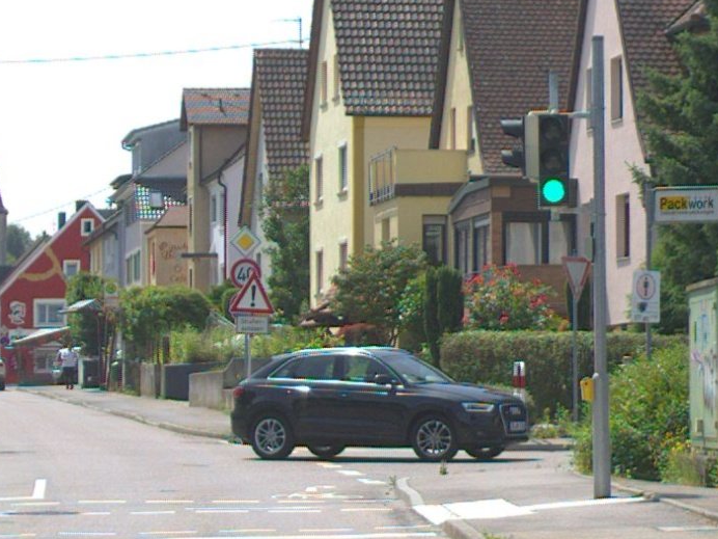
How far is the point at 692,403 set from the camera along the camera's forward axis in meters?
40.2

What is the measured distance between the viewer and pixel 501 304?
67352 millimetres

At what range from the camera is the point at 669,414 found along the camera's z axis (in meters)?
40.1

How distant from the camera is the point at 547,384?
2222 inches

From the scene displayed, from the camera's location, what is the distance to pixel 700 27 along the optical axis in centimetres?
7170

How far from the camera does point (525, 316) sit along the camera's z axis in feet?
219
